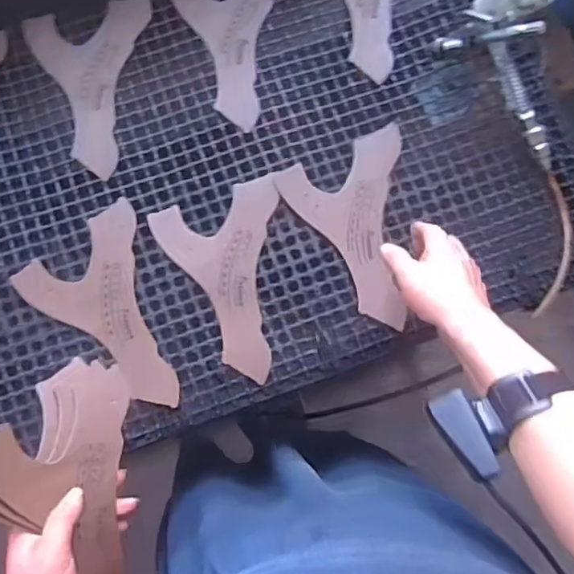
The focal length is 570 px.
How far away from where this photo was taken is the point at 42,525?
1.466ft

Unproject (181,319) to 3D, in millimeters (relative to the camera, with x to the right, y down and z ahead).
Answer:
(-122, 37, 643)

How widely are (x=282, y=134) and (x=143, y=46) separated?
0.209m

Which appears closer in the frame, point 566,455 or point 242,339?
point 566,455

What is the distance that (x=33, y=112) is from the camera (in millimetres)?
667

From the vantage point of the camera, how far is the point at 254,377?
63.6 cm

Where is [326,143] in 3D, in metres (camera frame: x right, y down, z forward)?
(0.046, -0.177, 0.712)

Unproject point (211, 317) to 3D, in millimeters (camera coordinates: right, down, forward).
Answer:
(-88, 35, 649)

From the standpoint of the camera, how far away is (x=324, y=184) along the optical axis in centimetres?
69.6

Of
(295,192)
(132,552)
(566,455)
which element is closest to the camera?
(566,455)

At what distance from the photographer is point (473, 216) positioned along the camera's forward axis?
2.344 feet

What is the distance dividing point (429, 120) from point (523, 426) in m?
0.416

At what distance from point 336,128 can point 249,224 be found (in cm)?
16.7

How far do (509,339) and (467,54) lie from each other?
402mm

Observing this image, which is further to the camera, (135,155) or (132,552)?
(132,552)

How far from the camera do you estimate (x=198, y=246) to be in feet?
2.175

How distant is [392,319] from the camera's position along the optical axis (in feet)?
2.210

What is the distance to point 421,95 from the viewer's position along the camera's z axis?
733 millimetres

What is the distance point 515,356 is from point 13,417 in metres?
0.507

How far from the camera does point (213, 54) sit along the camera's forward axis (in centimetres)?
71.1

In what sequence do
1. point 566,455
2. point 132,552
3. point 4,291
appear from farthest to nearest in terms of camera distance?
point 132,552, point 4,291, point 566,455

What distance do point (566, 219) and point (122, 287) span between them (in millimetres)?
525

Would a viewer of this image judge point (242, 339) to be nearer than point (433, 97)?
Yes
